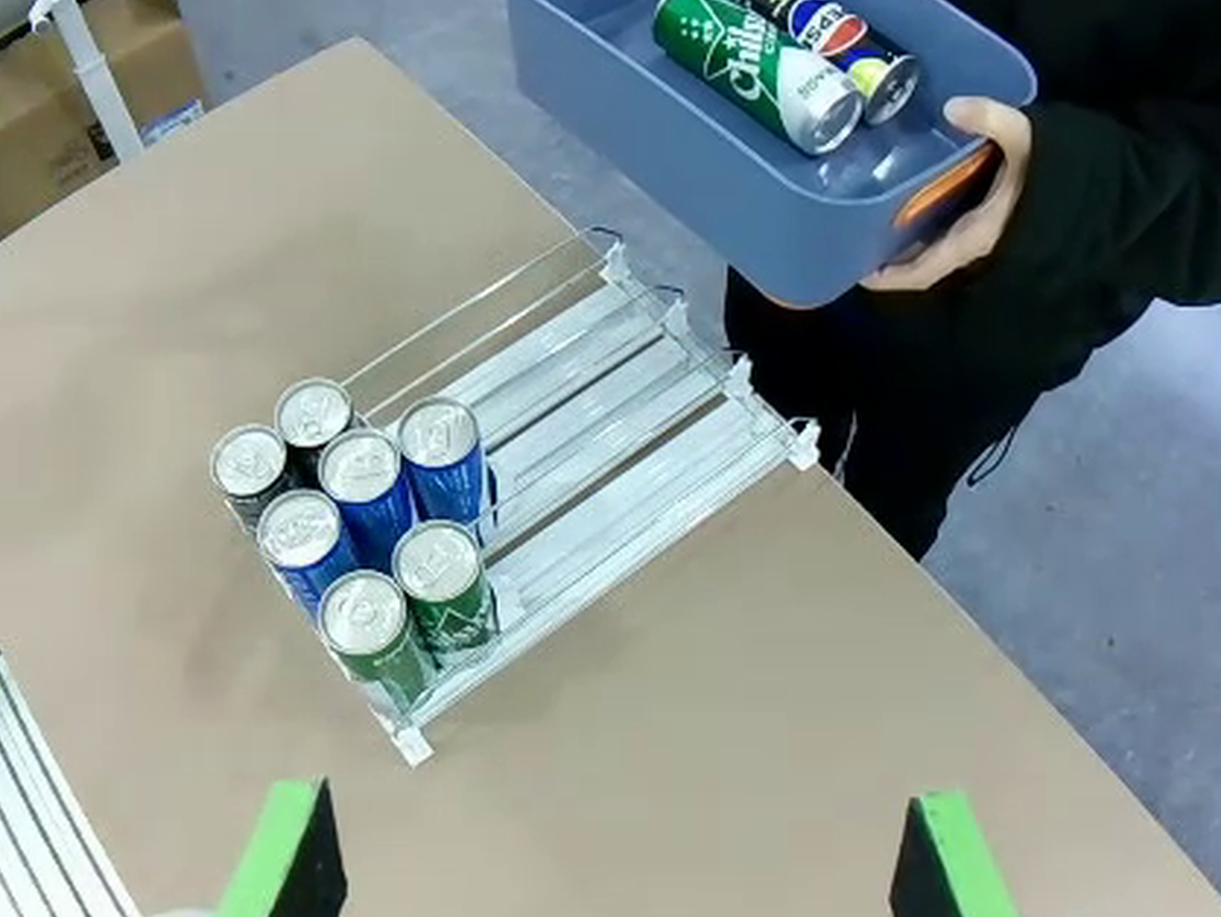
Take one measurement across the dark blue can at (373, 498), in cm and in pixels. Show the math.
Actual size: about 4.5 cm
Edge pixels: (342, 515), (407, 482)
Size in pixels = sqrt((407 - 342)^2 + (515 - 482)^2) = 73 px
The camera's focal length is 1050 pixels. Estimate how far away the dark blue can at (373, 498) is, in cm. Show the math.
Distance = focal length * actual size / size in pixels = 1050 * 4.5 / 73 = 64.7 cm
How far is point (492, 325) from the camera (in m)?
0.85
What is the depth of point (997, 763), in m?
0.69
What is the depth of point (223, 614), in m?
0.74
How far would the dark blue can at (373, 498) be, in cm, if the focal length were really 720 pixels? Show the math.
Distance = focal length * actual size / size in pixels = 720 * 4.5 / 73 = 44.4 cm
